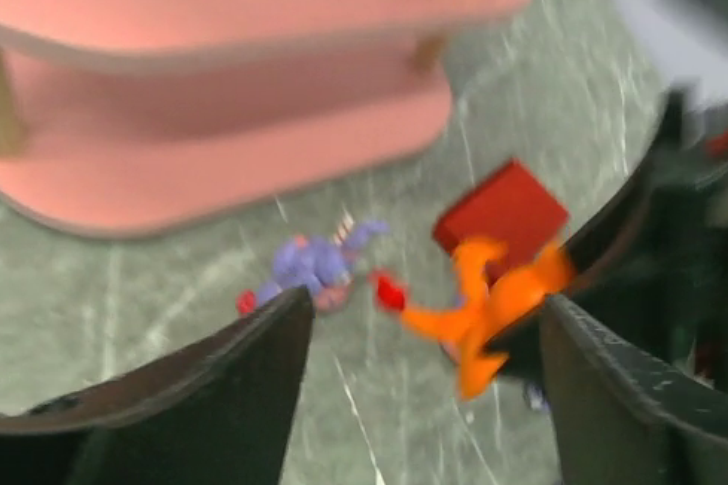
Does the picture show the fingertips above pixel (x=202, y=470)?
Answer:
yes
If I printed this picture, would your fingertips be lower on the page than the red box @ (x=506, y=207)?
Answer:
yes
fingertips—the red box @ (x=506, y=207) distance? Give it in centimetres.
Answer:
40 centimetres
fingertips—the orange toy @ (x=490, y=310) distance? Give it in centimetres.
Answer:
9 centimetres
